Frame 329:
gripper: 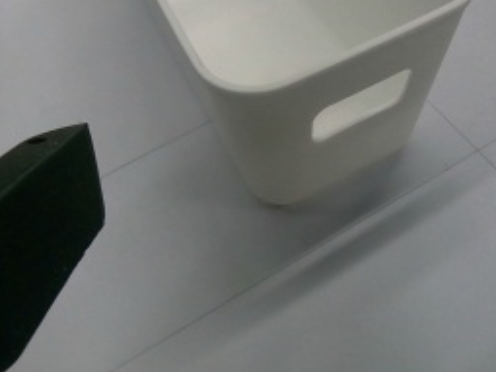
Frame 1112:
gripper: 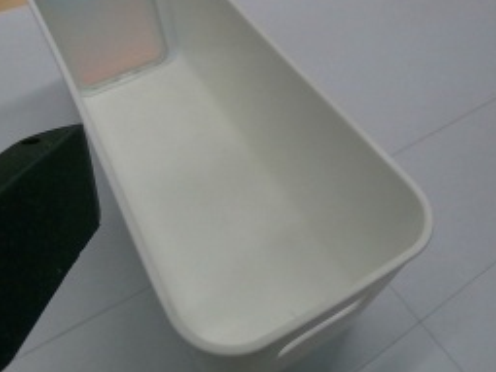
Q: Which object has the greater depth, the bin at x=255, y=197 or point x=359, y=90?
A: Looks like point x=359, y=90.
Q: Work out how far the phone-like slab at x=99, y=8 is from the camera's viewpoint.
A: About 29.5 centimetres.
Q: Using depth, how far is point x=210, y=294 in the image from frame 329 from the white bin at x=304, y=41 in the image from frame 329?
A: They're about 15.6 centimetres apart.
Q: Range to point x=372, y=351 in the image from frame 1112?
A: The camera is 21.0 centimetres from point x=372, y=351 in the image from frame 1112.
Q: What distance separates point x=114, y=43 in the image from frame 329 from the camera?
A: About 28.0 centimetres.
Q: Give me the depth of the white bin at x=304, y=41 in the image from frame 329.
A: Around 25.1 centimetres.
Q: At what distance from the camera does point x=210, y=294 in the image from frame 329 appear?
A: Approximately 19.1 centimetres.
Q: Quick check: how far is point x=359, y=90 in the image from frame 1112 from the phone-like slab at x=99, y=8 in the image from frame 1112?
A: It's about 19.6 centimetres.
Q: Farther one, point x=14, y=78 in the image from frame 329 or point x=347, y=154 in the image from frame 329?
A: Looks like point x=14, y=78 in the image from frame 329.
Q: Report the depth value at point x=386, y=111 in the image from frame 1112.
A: Roughly 30.8 centimetres.
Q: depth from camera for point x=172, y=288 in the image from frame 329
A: About 19.6 centimetres from the camera.
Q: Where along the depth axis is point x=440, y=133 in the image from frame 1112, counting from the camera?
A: Roughly 29.7 centimetres from the viewpoint.
